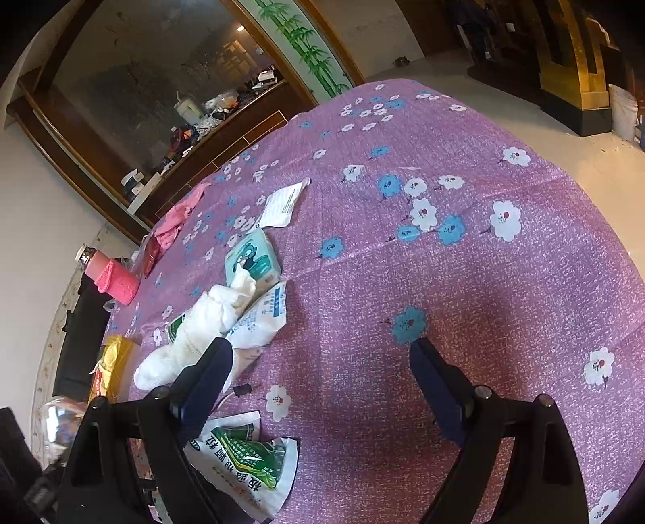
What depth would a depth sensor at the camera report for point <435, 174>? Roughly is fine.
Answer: I'd estimate 6 inches.
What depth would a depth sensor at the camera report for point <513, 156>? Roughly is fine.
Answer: I'd estimate 5 inches.
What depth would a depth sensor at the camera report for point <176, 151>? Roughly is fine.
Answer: I'd estimate 40 inches.
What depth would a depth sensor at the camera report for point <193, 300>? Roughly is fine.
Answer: I'd estimate 11 inches.
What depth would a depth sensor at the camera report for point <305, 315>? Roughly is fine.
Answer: I'd estimate 7 inches.
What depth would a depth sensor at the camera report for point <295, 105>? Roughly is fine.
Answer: I'd estimate 35 inches.
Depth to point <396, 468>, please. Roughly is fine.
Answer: Around 4 inches.
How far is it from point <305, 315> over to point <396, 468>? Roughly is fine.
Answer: 5 inches
